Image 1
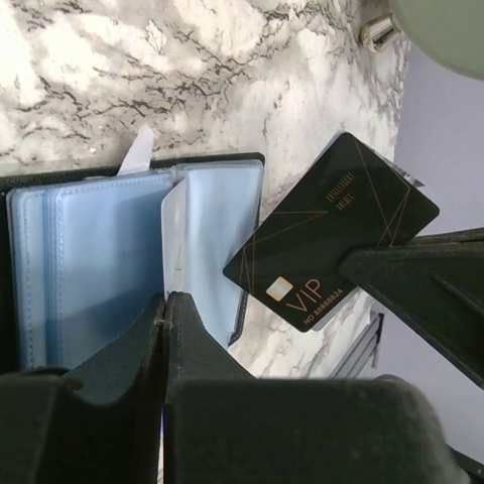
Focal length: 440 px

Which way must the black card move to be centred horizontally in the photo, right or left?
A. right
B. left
B
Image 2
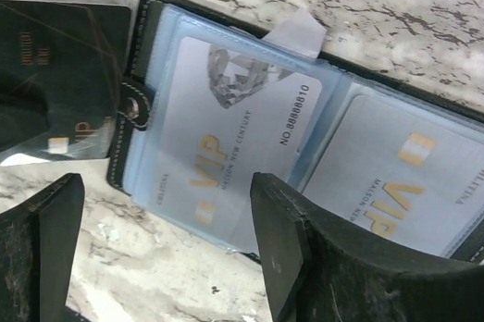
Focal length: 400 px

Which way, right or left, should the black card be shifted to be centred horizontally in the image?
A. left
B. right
B
